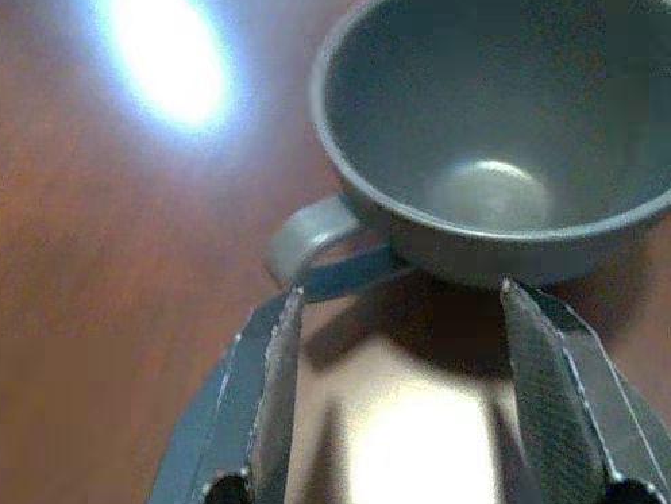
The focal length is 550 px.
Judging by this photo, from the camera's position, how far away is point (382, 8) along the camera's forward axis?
0.156 meters

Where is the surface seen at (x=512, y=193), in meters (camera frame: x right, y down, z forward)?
(0.061, -0.020, 0.185)

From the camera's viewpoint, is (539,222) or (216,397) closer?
(216,397)

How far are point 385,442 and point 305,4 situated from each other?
21.5 cm

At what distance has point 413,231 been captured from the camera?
12.4cm

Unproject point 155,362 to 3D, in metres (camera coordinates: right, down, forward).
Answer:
(-0.058, 0.035, 0.179)

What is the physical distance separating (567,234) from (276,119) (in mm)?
150

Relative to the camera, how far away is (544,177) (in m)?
0.183

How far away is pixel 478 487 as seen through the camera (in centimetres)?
14.7

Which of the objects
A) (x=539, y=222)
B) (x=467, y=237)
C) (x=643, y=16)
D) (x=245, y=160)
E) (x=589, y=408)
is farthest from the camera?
(x=245, y=160)

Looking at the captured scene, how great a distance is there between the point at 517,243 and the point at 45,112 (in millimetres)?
232

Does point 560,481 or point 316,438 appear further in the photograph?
point 316,438

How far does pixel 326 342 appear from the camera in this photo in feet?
0.576

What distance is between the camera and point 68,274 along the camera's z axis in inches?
8.03

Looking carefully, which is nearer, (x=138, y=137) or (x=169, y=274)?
(x=169, y=274)

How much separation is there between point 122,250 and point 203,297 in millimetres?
41

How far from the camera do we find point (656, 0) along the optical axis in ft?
0.456

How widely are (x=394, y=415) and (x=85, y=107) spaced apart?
19.8cm

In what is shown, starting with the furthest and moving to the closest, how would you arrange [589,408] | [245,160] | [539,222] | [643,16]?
[245,160] → [539,222] → [643,16] → [589,408]

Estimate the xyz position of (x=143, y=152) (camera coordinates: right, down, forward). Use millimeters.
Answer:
(-81, -43, 232)

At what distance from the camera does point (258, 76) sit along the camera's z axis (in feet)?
0.811

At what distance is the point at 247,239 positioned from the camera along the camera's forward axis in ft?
0.659

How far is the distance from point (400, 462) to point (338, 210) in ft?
0.235
